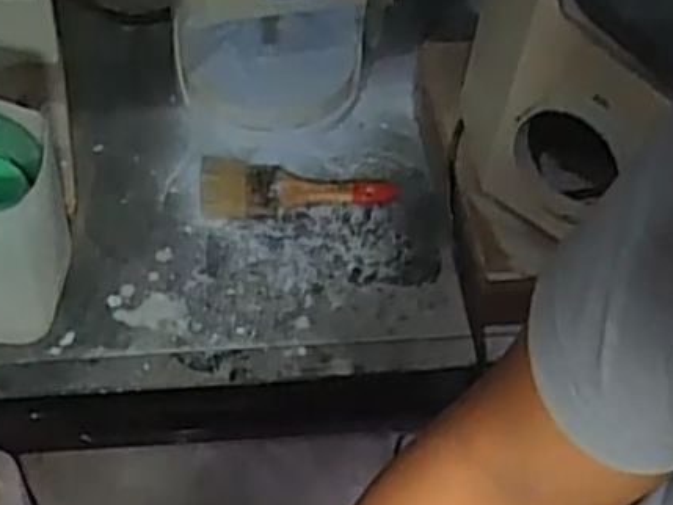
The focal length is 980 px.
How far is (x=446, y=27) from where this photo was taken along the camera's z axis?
1.265m

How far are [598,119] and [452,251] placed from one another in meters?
0.201

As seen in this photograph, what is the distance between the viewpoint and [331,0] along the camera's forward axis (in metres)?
0.986

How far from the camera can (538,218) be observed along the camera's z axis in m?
0.884

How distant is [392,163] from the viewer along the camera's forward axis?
40.61 inches

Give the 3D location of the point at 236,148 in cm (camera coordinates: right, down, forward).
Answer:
(-10.8, -11.1, 105.6)

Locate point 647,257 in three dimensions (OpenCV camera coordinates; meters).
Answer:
(0.110, 0.002, 0.356)

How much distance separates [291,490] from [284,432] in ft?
0.407

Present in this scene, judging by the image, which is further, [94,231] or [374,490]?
[94,231]

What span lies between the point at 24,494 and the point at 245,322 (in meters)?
0.624

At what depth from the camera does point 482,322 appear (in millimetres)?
911

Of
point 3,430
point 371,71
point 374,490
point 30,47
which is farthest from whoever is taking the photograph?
point 3,430

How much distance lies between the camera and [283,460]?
150.8 cm

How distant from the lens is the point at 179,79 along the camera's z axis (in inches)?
43.55

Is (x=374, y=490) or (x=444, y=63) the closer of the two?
(x=374, y=490)

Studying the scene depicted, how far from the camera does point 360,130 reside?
107.4 cm

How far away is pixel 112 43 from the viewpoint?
1172 mm

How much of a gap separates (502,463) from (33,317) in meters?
0.535

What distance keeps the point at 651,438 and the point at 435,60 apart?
0.697m

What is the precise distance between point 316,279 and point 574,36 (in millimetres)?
323

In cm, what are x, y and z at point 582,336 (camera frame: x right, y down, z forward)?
(9.4, 3.3, 38.3)

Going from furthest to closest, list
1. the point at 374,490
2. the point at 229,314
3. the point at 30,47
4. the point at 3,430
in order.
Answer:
the point at 3,430
the point at 30,47
the point at 229,314
the point at 374,490

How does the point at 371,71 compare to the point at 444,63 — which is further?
the point at 371,71
